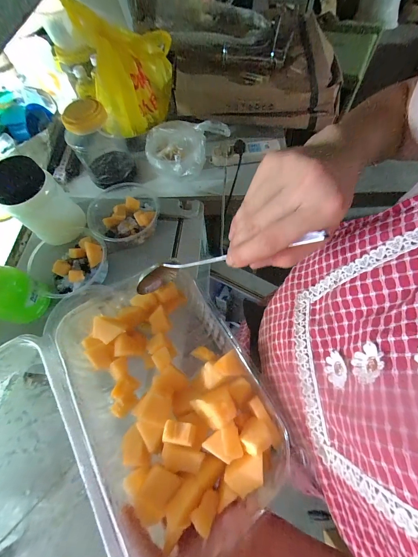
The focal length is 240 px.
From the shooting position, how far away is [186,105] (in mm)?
686

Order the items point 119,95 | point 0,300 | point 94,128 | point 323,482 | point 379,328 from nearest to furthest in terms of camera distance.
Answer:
1. point 379,328
2. point 323,482
3. point 0,300
4. point 94,128
5. point 119,95

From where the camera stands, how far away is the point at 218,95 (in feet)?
2.183

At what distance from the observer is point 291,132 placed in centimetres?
71.5

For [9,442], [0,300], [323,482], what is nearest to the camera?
[323,482]

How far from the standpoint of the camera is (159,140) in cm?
58.6

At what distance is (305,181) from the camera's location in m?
0.167

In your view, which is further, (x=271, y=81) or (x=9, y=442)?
(x=271, y=81)

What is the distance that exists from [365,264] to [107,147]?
728 millimetres

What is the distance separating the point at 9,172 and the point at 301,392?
0.529 metres

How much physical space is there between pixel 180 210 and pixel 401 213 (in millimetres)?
395

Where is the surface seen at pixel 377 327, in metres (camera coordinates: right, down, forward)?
(0.123, 0.035, 0.178)

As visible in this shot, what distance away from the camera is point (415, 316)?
0.156m

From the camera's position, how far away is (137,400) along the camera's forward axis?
283mm

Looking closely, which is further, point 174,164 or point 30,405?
point 174,164

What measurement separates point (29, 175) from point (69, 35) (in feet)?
1.966

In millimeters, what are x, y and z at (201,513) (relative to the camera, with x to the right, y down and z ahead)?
(-6, 208, 217)

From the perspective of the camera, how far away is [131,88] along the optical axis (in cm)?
62.2

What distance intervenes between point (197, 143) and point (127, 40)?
275mm

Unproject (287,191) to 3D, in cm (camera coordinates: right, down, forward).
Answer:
(5.7, -6.4, 17.6)

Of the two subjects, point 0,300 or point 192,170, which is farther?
point 192,170

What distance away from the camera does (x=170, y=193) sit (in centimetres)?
66.3

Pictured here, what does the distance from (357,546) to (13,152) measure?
0.904m
